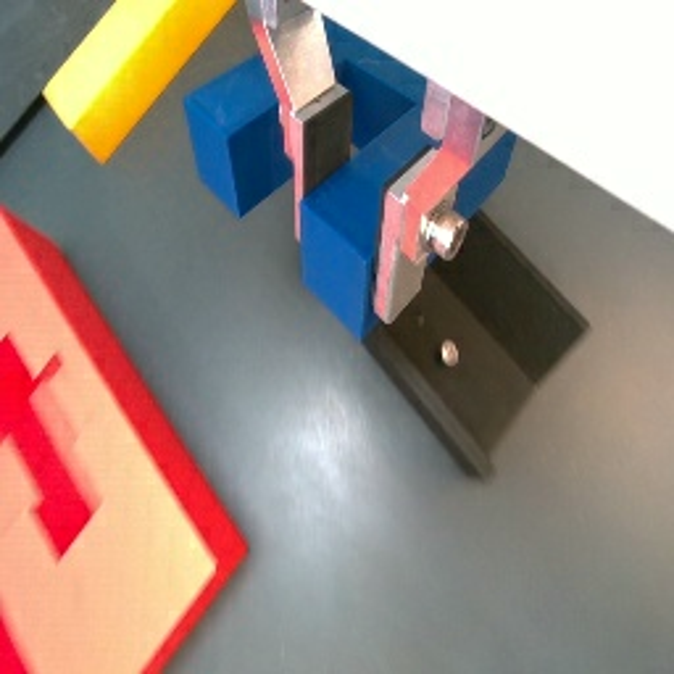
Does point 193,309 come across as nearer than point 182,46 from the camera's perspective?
Yes

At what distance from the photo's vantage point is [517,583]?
0.233 metres

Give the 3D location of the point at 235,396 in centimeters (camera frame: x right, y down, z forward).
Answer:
(-6.2, 2.8, 27.5)

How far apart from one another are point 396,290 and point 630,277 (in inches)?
8.08

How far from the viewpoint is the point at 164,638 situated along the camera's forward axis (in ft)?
0.666

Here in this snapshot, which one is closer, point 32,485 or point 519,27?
point 519,27

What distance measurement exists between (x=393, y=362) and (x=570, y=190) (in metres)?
0.158

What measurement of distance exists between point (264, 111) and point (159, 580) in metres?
0.178

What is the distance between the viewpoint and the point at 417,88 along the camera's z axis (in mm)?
185

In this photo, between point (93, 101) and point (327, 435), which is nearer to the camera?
point (327, 435)

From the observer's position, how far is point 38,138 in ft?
1.103

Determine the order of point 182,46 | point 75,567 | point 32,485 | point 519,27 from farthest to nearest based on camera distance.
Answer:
point 182,46 > point 32,485 > point 75,567 > point 519,27

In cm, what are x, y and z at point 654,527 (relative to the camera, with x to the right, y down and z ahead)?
(18.2, 7.9, 22.9)

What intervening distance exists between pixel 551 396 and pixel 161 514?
22.9 cm

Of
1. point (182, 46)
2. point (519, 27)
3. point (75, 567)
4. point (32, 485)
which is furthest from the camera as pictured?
point (182, 46)

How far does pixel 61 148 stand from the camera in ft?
1.086

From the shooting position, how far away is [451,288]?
0.854 ft

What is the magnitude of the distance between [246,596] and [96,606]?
82 millimetres

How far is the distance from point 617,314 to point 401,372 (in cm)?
14.7

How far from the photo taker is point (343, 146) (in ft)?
0.495

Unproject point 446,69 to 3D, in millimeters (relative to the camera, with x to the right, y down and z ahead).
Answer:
(22, -38, 76)

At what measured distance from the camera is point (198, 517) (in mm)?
225

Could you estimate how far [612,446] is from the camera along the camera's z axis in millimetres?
239
